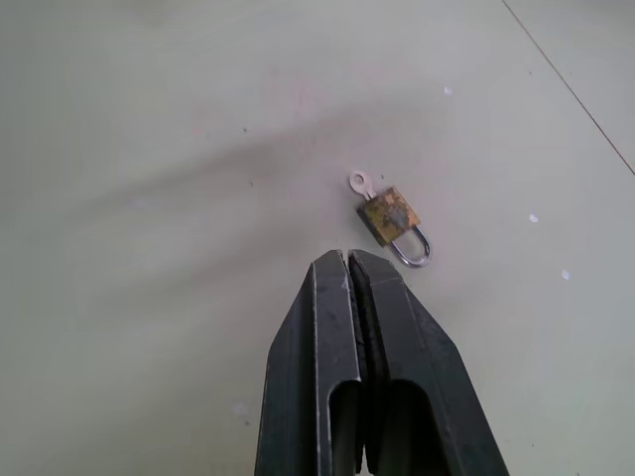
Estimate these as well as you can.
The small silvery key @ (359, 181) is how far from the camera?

195 millimetres

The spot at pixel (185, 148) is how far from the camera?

178 millimetres

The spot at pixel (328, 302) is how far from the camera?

71 millimetres

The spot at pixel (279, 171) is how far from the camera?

186 millimetres

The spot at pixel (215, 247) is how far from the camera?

164 millimetres

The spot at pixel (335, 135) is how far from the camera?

200 millimetres

